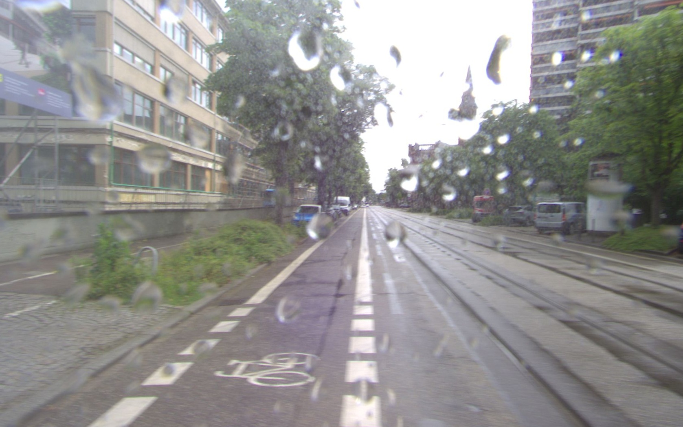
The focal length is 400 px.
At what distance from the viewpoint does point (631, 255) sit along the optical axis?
45.9 feet

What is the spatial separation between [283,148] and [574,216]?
17.6 metres

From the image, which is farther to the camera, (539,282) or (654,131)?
(654,131)

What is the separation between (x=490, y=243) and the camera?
16.6 m

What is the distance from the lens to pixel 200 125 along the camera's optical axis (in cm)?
4124

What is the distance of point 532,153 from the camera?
3240cm

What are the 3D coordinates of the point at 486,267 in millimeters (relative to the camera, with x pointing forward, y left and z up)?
(9856, -3618, -1278)

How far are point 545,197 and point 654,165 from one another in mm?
26997

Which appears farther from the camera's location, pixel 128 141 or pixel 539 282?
pixel 128 141

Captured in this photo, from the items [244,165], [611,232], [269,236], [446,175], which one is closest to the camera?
[269,236]

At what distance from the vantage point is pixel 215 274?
7.71 metres

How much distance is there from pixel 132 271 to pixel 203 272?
1283 millimetres

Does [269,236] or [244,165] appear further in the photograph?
[244,165]

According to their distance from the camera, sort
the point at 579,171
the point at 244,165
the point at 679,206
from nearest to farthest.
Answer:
the point at 679,206, the point at 579,171, the point at 244,165

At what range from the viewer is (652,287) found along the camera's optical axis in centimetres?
772

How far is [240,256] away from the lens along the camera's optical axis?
8.06m

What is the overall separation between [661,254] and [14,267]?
18042mm

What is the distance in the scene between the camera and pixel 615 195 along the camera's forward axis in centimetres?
2016

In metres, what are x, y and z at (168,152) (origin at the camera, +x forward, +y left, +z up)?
(33.34, 14.23, 4.79)

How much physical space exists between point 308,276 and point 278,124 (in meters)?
10.2

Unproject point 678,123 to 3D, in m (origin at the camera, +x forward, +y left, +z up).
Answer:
(15.64, -13.49, 3.45)

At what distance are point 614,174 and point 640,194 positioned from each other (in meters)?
4.87

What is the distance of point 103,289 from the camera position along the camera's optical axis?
6.21m
